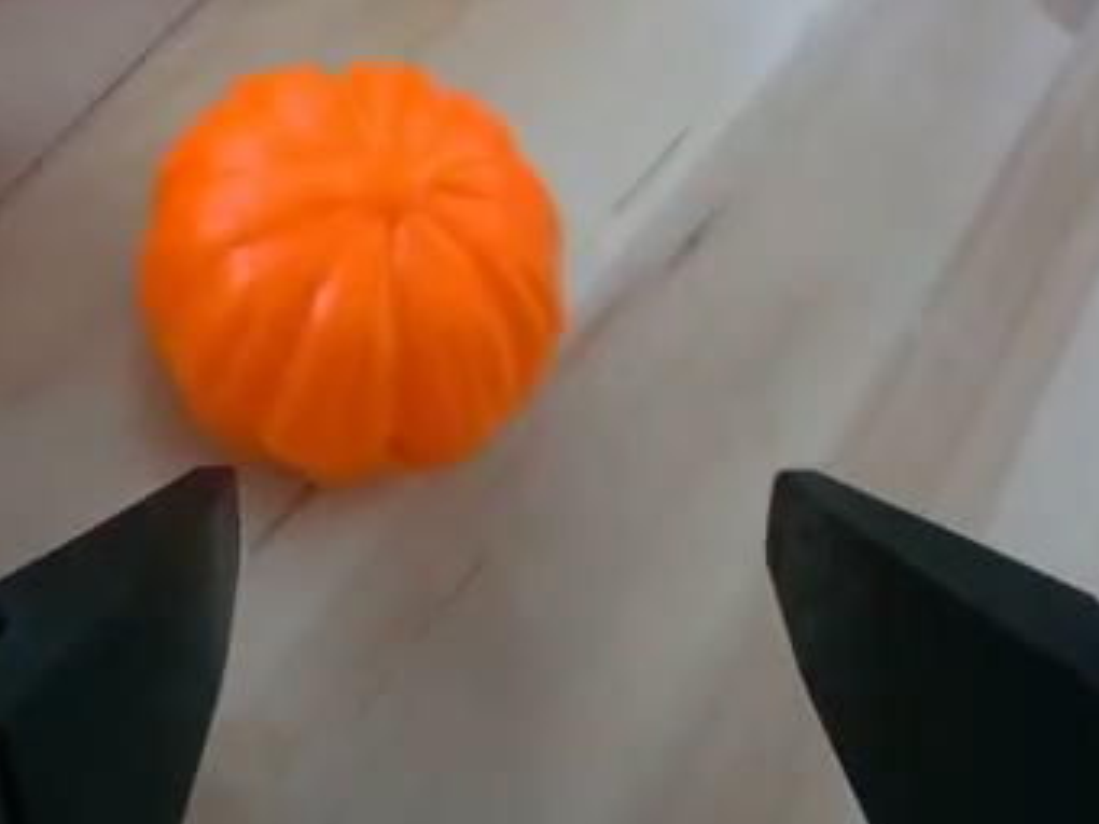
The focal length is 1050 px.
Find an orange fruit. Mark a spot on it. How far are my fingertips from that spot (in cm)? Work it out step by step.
Where the fingertips would meet: pixel (510, 512), depth ≈ 11.0 cm
Orange fruit: pixel (350, 263), depth ≈ 11.1 cm
Forward = object depth - fingertip depth = 11.1 - 11.0 = 0.1 cm
Right of the fingertips ≈ -1.7 cm
Down from the fingertips ≈ -2.6 cm
Total distance = √(forward² + right² + down²) = √(0.1² + (-1.7)² + (-2.6)²) = 3.1 cm
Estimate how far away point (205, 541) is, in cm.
9.1
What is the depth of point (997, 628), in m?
0.07
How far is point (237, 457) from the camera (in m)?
0.14
